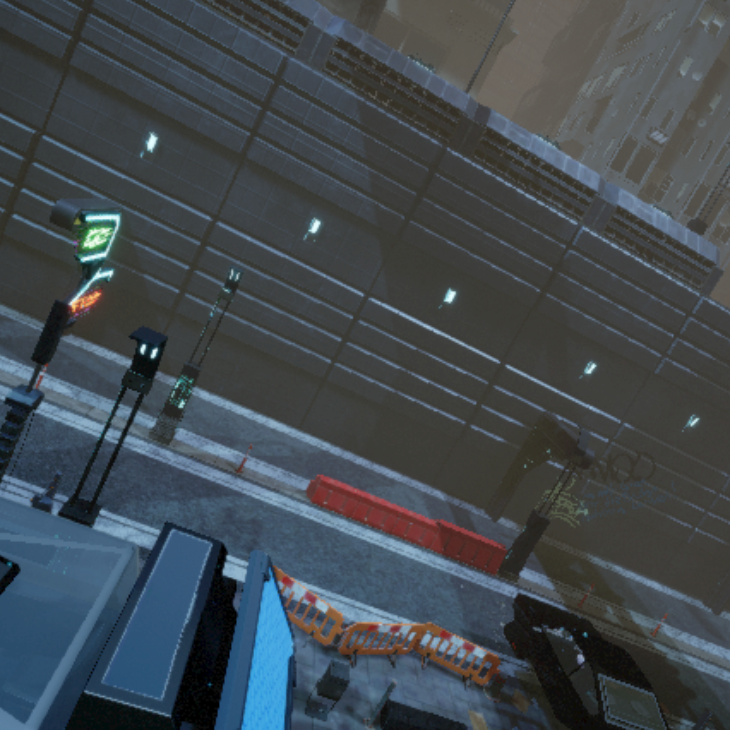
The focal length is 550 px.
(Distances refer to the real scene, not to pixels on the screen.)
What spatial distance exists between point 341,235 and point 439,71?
75.1ft

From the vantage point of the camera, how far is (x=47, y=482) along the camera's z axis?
12617 millimetres

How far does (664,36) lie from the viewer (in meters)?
32.8

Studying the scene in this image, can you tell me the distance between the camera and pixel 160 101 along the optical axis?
58.8ft

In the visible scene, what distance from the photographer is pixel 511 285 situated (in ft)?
67.3

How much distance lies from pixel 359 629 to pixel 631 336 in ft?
52.9

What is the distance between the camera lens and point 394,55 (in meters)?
18.8

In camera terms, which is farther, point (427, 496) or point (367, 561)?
point (427, 496)

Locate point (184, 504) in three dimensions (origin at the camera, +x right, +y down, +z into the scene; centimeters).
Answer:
(-448, 345, 1415)

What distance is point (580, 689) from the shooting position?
11.4m

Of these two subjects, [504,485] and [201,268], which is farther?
[504,485]

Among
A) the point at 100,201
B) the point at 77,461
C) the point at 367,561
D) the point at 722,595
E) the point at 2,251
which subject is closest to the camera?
the point at 77,461

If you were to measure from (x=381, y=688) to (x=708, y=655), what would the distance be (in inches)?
627

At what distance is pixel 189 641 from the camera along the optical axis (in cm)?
434

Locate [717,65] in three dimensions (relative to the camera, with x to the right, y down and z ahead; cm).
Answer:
(2273, -1929, 3331)

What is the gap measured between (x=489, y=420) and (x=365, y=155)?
1127 cm

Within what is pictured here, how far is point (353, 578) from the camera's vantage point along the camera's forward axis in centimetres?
1466

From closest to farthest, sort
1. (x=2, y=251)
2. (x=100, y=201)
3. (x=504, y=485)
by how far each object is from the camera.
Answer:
(x=100, y=201) → (x=2, y=251) → (x=504, y=485)

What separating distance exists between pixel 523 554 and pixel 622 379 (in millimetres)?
8766

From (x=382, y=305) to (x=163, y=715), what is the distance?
57.0 ft

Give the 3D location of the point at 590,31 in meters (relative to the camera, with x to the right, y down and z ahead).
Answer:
(19.84, -29.31, 45.78)

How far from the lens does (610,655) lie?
1212cm

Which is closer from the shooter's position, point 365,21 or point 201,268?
point 201,268
